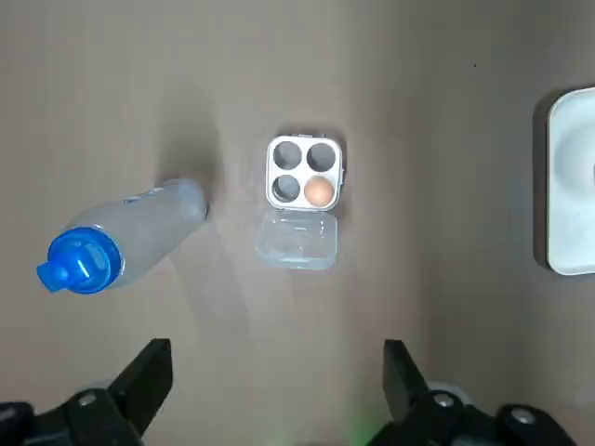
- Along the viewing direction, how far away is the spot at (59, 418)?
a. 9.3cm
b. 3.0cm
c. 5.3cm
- a
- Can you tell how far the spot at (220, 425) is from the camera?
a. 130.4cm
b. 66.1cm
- b
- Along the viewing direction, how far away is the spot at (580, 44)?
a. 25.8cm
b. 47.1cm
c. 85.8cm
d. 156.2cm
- b
